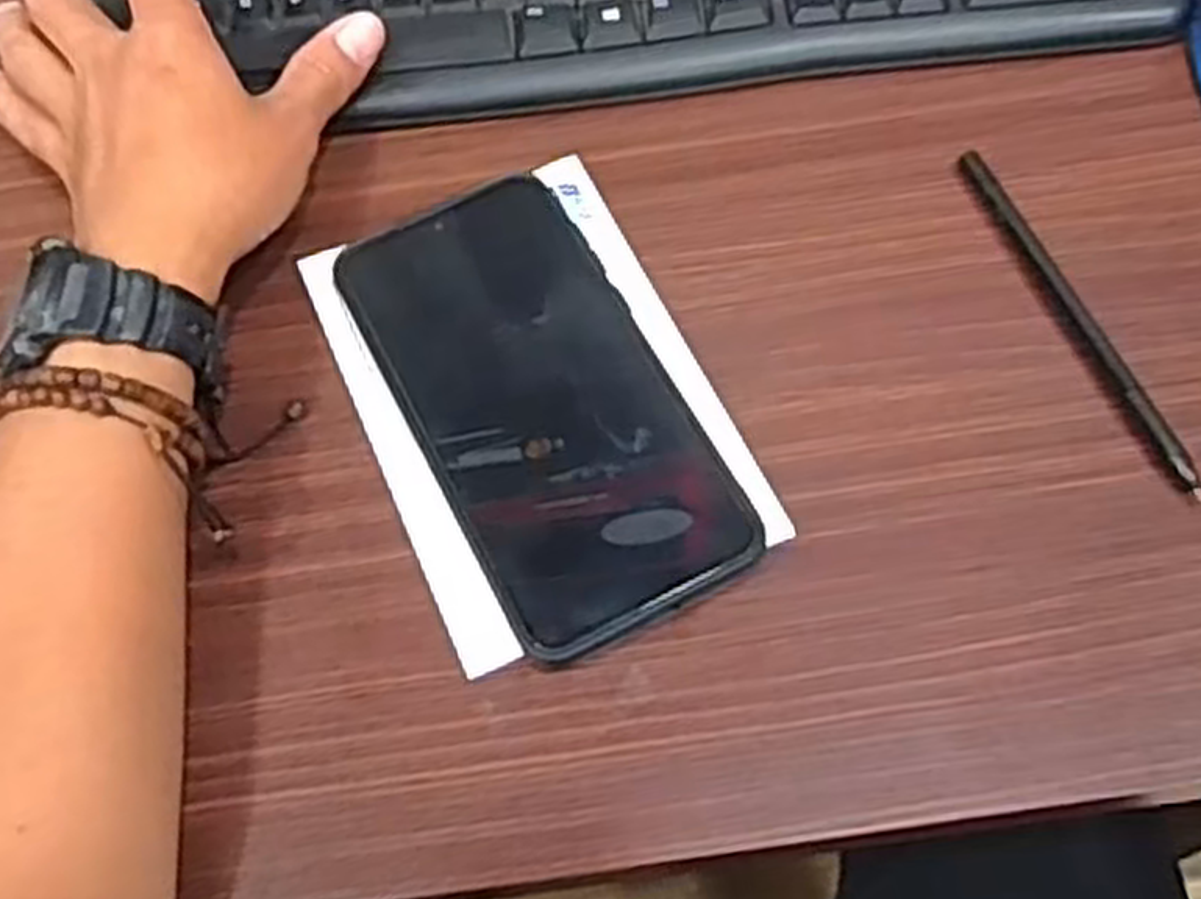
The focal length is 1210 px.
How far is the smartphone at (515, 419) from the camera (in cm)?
38.5
